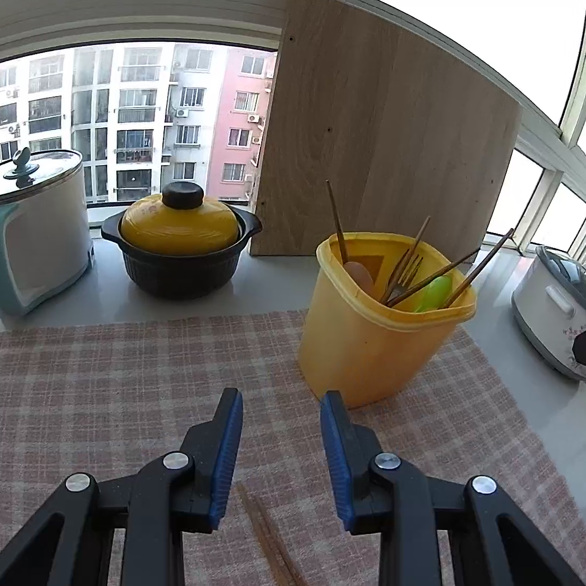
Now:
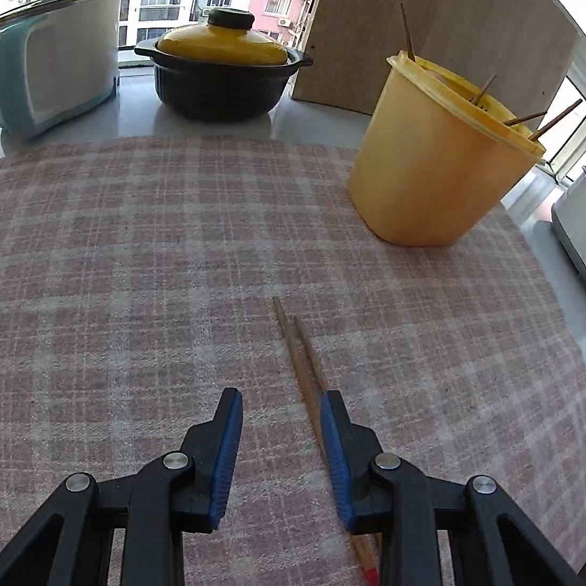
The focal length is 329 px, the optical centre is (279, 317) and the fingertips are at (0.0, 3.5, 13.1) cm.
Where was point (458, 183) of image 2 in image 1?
[386, 359]
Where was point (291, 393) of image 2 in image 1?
[255, 552]
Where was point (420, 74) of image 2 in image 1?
[341, 274]
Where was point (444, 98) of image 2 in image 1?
[360, 304]
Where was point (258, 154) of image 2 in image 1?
[219, 337]
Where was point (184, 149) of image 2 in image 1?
[155, 340]
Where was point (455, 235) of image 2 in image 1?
[399, 384]
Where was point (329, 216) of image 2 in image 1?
[282, 396]
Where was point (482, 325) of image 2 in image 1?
[428, 462]
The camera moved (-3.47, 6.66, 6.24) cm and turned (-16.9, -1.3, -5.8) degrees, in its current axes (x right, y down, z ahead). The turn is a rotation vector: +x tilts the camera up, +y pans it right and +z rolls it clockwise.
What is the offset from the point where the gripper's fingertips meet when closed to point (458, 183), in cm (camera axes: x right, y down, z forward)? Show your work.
Match in image 1: (386, 359)
Lens distortion: too large to triangulate
Depth ≈ 19.6 cm
Right of the camera ≈ 12.9 cm
Down from the camera ≈ -9.6 cm
From the fingertips = (right, down, depth) - fingertips = (12.9, -9.6, 19.6) - (0.0, 3.5, 13.1) = (12.9, -13.1, 6.5) cm
Is that point where the fingertips would close? no
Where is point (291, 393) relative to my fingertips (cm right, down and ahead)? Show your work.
Match in image 1: (255, 552)
Lens distortion: too large to triangulate
Depth ≈ 18.2 cm
Right of the camera = (x - centre x) × depth / focal length = (291 - 279) × 18.2 / 329 = 0.7 cm
Down from the camera = (y - centre y) × depth / focal length = (393 - 317) × 18.2 / 329 = 4.2 cm
From the fingertips = (right, down, depth) - fingertips = (0.7, 4.2, 18.2) - (0.0, 3.5, 13.1) = (0.7, 0.7, 5.1) cm
Is that point where the fingertips would close? no
